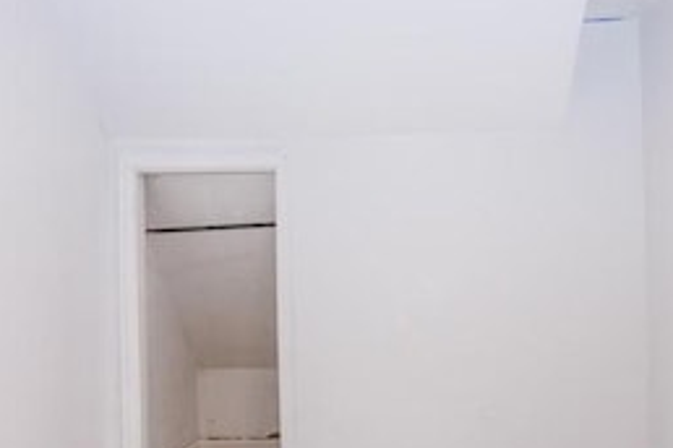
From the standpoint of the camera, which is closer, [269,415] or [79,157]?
[79,157]

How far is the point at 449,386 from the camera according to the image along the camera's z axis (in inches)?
146

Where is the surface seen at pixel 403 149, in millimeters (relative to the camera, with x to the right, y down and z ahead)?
(360, -369, 3819)

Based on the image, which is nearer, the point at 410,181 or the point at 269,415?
the point at 410,181

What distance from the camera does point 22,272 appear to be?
3008 mm

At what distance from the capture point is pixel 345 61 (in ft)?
11.5

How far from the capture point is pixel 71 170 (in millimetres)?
3512

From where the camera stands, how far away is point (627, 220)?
3.63m

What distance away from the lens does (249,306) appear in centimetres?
506

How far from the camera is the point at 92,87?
3.73 meters

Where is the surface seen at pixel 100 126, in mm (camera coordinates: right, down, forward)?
(-1141, -465, 3851)

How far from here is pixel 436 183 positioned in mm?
3795

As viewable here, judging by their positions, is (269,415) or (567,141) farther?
(269,415)

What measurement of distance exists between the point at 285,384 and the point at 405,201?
1.12 m

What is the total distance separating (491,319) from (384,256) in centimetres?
64

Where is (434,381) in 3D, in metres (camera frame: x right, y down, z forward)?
(0.52, 0.82, 3.71)

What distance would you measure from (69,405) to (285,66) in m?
1.82

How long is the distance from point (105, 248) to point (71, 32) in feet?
3.36

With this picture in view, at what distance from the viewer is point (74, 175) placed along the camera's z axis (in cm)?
354

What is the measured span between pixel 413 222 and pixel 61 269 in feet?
5.45

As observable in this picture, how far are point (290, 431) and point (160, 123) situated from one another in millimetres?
1680
